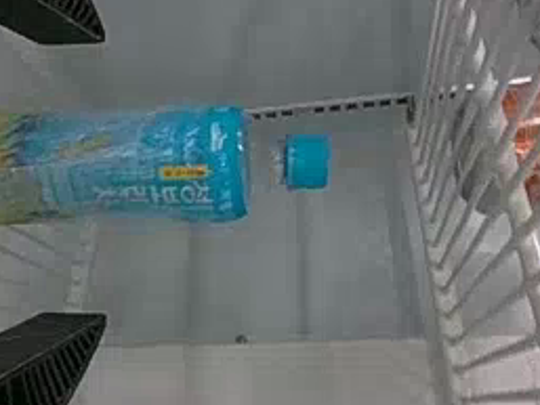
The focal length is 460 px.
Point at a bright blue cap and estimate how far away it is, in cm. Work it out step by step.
Pixel: (305, 154)
Endpoints: (307, 135), (307, 187)
Size in pixels = 187 − 135 = 52 px
Actual size ≈ 2.8 cm
Distance = focal length × actual size / size in pixels = 460 × 2.8 / 52 = 24.8 cm
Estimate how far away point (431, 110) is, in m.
0.310
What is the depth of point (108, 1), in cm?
29.4
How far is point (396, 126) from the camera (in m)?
0.399
